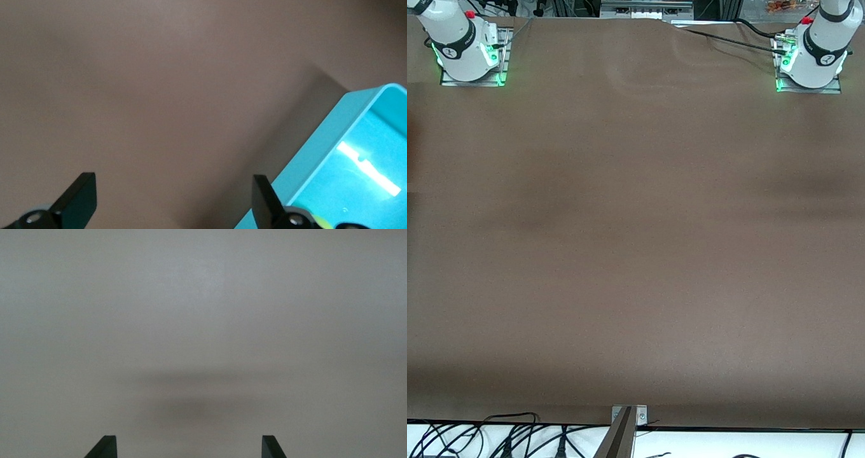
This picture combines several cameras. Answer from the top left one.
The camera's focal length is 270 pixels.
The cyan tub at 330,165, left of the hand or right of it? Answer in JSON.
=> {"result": "right"}
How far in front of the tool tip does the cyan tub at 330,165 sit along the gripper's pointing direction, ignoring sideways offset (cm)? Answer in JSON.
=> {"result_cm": 22.5}
